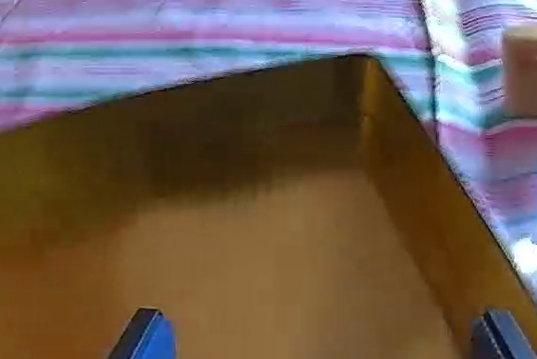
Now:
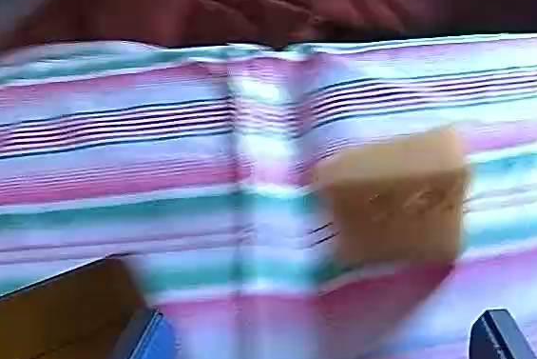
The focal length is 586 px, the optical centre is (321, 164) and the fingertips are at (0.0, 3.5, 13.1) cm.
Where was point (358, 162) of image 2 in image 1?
[531, 30]
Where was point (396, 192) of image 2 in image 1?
out of view
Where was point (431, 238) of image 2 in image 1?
out of view
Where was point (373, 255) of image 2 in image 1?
[530, 111]
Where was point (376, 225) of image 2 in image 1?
out of view
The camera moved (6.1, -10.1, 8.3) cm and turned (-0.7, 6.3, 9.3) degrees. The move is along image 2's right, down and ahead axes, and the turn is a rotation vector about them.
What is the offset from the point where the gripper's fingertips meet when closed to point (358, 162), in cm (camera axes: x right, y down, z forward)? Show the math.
Match in image 1: (531, 30)
Lens distortion: too large to triangulate
Depth by eye: about 25.6 cm
Right of the camera = (x - centre x) * depth / focal length = (358 - 321) * 25.6 / 586 = 1.6 cm
Down from the camera = (y - centre y) * depth / focal length = (162 - 164) * 25.6 / 586 = -0.1 cm
Offset = (right, down, depth) - fingertips = (1.6, -0.1, 25.6) - (0.0, 3.5, 13.1) = (1.6, -3.6, 12.5) cm
Between the fingers? no
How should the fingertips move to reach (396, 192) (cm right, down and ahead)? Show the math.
Match in image 1: out of view, so can't triangulate
Depth by eye: about 25.5 cm
Right of the camera = (x - centre x) * depth / focal length = (396 - 321) * 25.5 / 586 = 3.3 cm
Down from the camera = (y - centre y) * depth / focal length = (192 - 164) * 25.5 / 586 = 1.2 cm
Offset = (right, down, depth) - fingertips = (3.3, 1.2, 25.5) - (0.0, 3.5, 13.1) = (3.3, -2.3, 12.4) cm
Between the fingers? no
